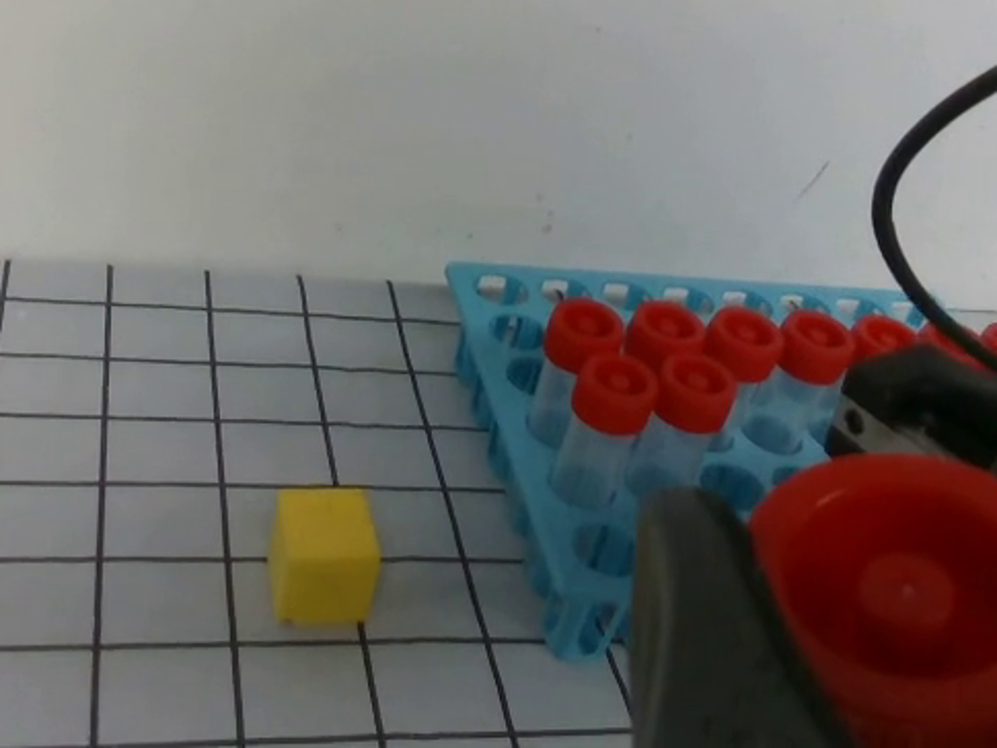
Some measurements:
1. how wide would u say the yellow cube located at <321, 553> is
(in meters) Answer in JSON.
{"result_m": 0.045}
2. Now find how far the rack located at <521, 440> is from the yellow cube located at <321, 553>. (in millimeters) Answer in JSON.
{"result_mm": 107}
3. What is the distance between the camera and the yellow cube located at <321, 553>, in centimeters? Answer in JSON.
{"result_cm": 47.9}
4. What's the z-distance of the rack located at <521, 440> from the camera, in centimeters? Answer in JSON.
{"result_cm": 53.8}
